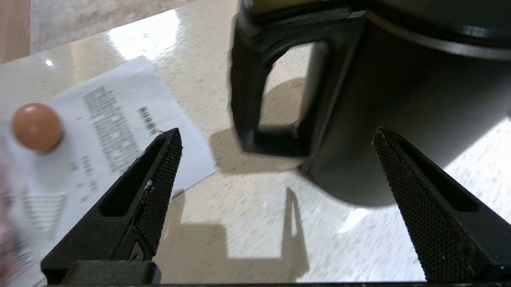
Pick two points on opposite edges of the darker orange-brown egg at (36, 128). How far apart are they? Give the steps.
Physical size ≈ 4.9 cm
Opposite edges: (28, 148), (47, 106)
Size in the image = √((47 − 28)² + (148 − 106)²) = 46 px
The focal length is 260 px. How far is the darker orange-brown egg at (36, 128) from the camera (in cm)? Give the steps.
Distance from the camera = focal length × physical size / size in the image = 260 × 4.9 / 46 = 27.7 cm
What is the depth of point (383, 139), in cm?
11.1
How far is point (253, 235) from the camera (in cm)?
24.3
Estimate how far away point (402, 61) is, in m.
0.109
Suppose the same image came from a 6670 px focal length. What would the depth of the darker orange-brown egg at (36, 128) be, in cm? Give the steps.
Distance from the camera = focal length × physical size / size in the image = 6670 × 4.9 / 46 = 710.5 cm
